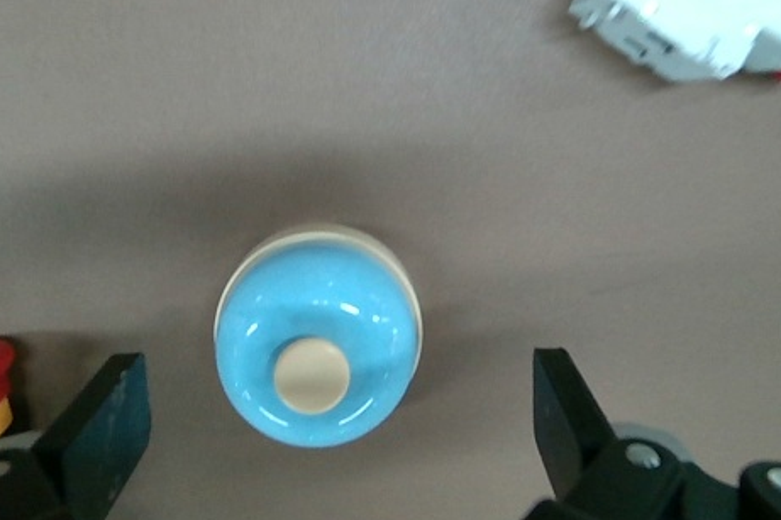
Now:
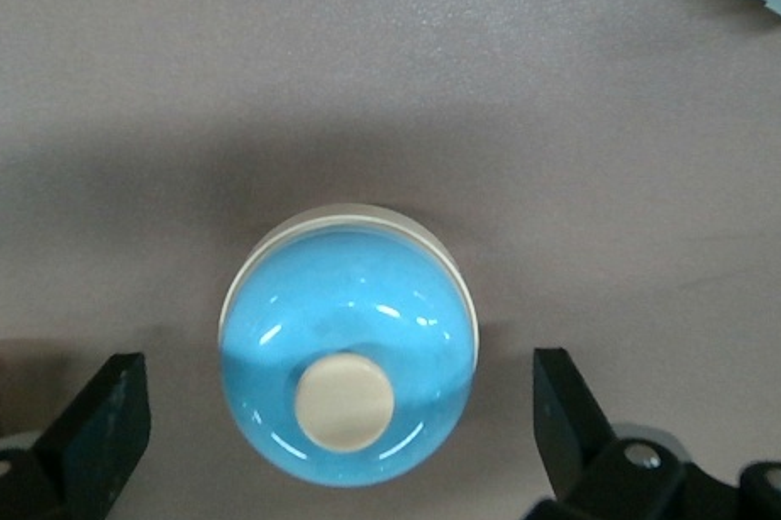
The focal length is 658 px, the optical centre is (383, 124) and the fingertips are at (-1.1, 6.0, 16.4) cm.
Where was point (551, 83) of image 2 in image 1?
[484, 129]
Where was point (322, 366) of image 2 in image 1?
[295, 350]
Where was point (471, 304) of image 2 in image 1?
[417, 303]
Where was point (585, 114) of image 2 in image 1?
[511, 154]
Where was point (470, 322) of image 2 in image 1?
[414, 318]
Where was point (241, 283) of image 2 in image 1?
[233, 286]
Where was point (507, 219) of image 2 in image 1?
[449, 237]
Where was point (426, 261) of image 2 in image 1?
[380, 270]
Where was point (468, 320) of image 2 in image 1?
[413, 317]
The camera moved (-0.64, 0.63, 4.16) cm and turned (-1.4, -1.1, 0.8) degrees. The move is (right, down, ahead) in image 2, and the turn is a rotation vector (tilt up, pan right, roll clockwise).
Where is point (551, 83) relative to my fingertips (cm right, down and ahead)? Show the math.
In image 1: (484, 129)
Lens distortion: small
Corrected for the turn = (484, 129) rotated by (1.4, 1.1, -0.8) degrees = (497, 111)
Shift in x = 497 - 551 = -54 px
Pixels from centre = 497 - 383 = 114 px
Depth = (focal length · move right - pixels from centre · move ahead) / shift = (658 · (-0.64) - 114 · 4.16) / (-54) = (-421.12 - 474.24) / (-54) = -895.36 / (-54) = 16.6 cm
Right of the camera = (x - centre x) · depth / focal length = (551 - 383) · 16.6 / 658 = 4.2 cm
Down from the camera = (y - centre y) · depth / focal length = (83 - 124) · 16.6 / 658 = -1.0 cm
From the fingertips = (right, down, depth) - fingertips = (4.2, -1.0, 16.6) - (-1.1, 6.0, 16.4) = (5.3, -7.0, 0.2) cm
If I closed now, would that point be between the fingertips? no
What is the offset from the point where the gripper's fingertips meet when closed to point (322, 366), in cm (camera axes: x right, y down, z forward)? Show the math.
In image 1: (295, 350)
Lens distortion: small
Corrected for the turn = (295, 350) rotated by (1.4, 1.1, -0.8) degrees = (311, 333)
Shift in y = 333 - 366 = -33 px
Pixels from centre = 333 - 124 = 209 px
Depth = (focal length · move down - pixels from centre · move ahead) / shift = (658 · 0.63 - 209 · 4.16) / (-33) = (414.54 - 869.44) / (-33) = -454.9 / (-33) = 13.8 cm
Right of the camera = (x - centre x) · depth / focal length = (322 - 383) · 13.8 / 658 = -1.3 cm
Down from the camera = (y - centre y) · depth / focal length = (366 - 124) · 13.8 / 658 = 5.1 cm
From the fingertips = (right, down, depth) - fingertips = (-1.3, 5.1, 13.8) - (-1.1, 6.0, 16.4) = (-0.2, -0.9, -2.6) cm
If I closed now, would that point be between the fingertips? maybe
